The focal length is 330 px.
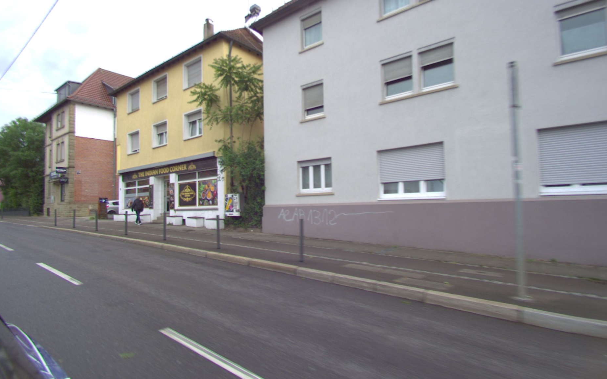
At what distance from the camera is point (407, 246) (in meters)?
10.3

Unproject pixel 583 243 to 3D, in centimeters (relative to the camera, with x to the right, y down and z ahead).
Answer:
(647, 122, 772)

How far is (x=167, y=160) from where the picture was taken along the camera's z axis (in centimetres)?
1918

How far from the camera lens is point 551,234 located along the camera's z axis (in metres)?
8.12

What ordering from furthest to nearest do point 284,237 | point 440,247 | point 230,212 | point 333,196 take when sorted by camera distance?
1. point 230,212
2. point 284,237
3. point 333,196
4. point 440,247

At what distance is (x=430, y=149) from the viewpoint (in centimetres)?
1020

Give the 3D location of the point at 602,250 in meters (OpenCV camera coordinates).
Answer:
(6.74, 1.33, 7.53)

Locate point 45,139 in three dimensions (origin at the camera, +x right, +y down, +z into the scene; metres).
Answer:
(-30.29, -5.74, 37.89)

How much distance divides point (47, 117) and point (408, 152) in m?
39.7

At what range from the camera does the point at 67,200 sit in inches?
1184

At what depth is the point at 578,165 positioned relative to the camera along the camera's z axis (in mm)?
8039

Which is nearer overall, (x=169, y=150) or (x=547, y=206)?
(x=547, y=206)

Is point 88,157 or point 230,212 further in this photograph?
point 88,157

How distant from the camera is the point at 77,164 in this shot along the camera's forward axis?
3067 cm

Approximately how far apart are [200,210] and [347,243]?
29.5 ft

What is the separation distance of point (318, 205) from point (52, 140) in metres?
34.5

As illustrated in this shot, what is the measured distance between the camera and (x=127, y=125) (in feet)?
74.3

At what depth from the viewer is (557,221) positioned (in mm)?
8005

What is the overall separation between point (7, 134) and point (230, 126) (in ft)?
127

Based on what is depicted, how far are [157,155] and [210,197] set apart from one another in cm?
557

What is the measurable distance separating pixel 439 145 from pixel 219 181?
29.7ft

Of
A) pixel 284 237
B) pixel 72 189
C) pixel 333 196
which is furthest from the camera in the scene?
pixel 72 189

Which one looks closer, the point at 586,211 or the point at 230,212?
the point at 586,211
